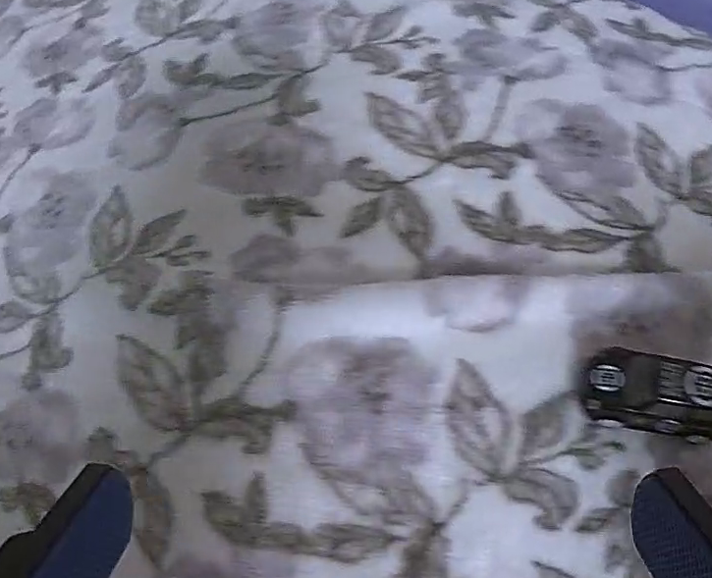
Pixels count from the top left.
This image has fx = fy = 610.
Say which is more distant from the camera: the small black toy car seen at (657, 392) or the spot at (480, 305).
spot at (480, 305)
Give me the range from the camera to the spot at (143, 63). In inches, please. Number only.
14.3
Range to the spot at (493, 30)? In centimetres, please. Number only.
35.4
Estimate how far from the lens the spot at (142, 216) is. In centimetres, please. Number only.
30.4
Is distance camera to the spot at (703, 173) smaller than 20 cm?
no
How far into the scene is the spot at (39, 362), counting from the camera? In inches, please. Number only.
10.6
